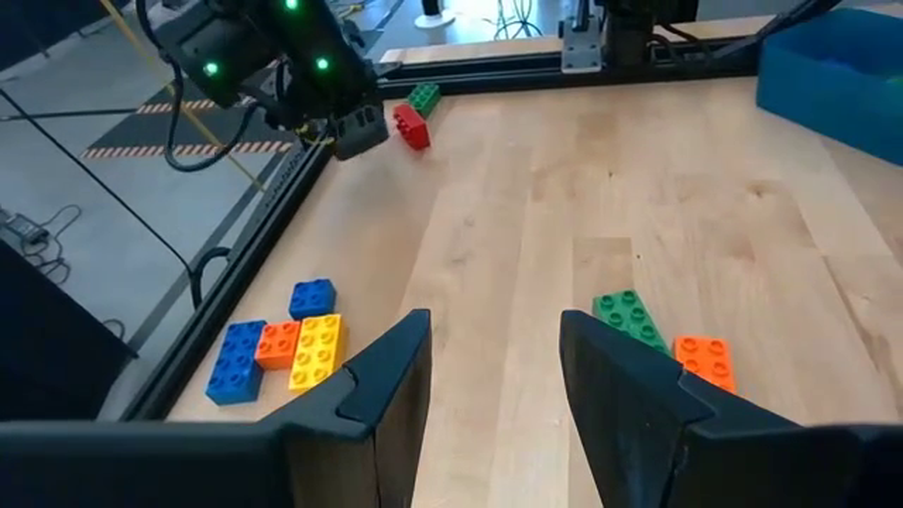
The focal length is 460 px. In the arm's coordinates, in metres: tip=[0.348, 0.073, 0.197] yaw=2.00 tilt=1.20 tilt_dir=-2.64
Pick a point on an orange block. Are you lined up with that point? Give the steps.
Orange block: at (700, 352)
Spot straight below the gripper: below the image
Error right in the image ≈ 0.119 m
Error up in the image ≈ 0.109 m
Image right, in the arm's axes = (cos(yaw), sin(yaw)) = (cos(2.00), sin(2.00)) = (-0.416, 0.909)
Image up, in the arm's axes = (-sin(yaw), cos(yaw)) = (-0.909, -0.416)
Move = error right * image right + error up * image up = 0.119 * (-0.416, 0.909) + 0.109 * (-0.909, -0.416) = (-0.149, 0.063) m
Goal = tip + move = (0.348, 0.073) + (-0.149, 0.063) = (0.199, 0.136) m
Length of the move = sqrt((-0.149)^2 + 0.063^2) = 0.162 m
Lined up (within 0.02 m)? 0.162 >= 0.02, so no
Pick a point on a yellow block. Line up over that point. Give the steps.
Yellow block: at (318, 353)
Spot straight below the gripper: below the image
Error right in the image ≈ -0.143 m
Error up in the image ≈ 0.136 m
Image right, in the arm's axes = (cos(yaw), sin(yaw)) = (cos(2.00), sin(2.00)) = (-0.416, 0.909)
Image up, in the arm's axes = (-sin(yaw), cos(yaw)) = (-0.909, -0.416)
Move = error right * image right + error up * image up = -0.143 * (-0.416, 0.909) + 0.136 * (-0.909, -0.416) = (-0.064, -0.187) m
Goal = tip + move = (0.348, 0.073) + (-0.064, -0.187) = (0.284, -0.114) m
Length of the move = sqrt((-0.064)^2 + (-0.187)^2) = 0.198 m
Lined up to begin with (within 0.02 m)? 0.198 >= 0.02, so no
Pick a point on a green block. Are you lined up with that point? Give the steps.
Green block: at (618, 308)
Spot straight below the gripper: below the image
Error right in the image ≈ 0.078 m
Error up in the image ≈ 0.151 m
Image right, in the arm's axes = (cos(yaw), sin(yaw)) = (cos(2.00), sin(2.00)) = (-0.416, 0.909)
Image up, in the arm's axes = (-sin(yaw), cos(yaw)) = (-0.909, -0.416)
Move = error right * image right + error up * image up = 0.078 * (-0.416, 0.909) + 0.151 * (-0.909, -0.416) = (-0.170, 0.008) m
Goal = tip + move = (0.348, 0.073) + (-0.170, 0.008) = (0.178, 0.081) m
Length of the move = sqrt((-0.170)^2 + 0.008^2) = 0.170 m
Lined up (within 0.02 m)? 0.170 >= 0.02, so no
